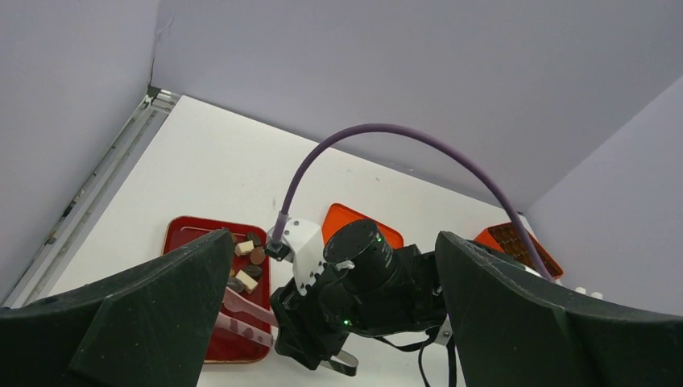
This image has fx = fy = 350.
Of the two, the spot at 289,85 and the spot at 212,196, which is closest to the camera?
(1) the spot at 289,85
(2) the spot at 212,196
2
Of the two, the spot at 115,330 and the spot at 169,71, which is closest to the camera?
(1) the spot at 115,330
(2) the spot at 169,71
1
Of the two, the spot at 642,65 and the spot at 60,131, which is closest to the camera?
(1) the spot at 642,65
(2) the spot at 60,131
2
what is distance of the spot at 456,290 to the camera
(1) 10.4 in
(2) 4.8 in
2
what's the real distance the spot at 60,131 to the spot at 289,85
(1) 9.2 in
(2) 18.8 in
2
